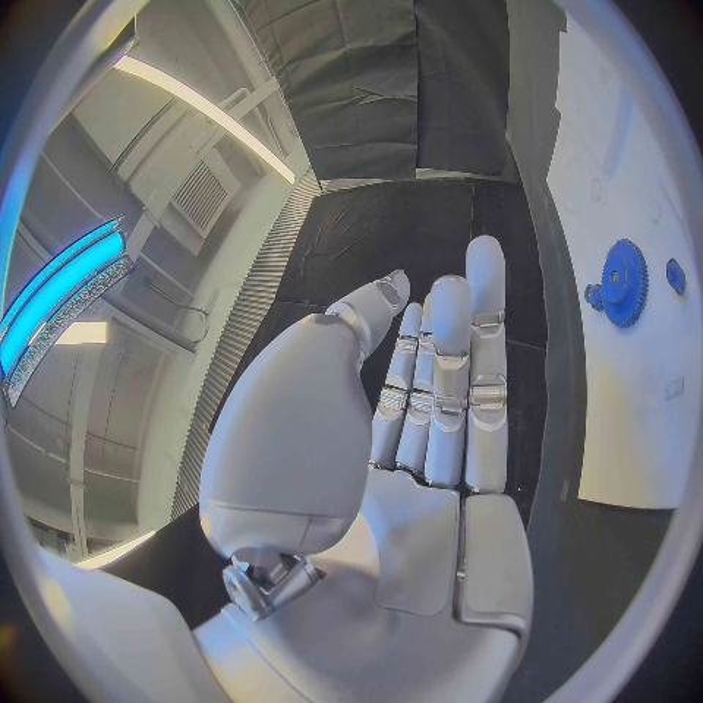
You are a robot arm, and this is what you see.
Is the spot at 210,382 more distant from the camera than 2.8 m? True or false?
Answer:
False
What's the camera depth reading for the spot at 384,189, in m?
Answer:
1.09
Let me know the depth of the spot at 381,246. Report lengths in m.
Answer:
0.96
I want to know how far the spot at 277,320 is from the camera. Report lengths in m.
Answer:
1.09
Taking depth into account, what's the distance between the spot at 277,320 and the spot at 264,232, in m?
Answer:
0.95
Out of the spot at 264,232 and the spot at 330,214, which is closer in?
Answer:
spot at 330,214
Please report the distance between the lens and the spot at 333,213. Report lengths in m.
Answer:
1.21
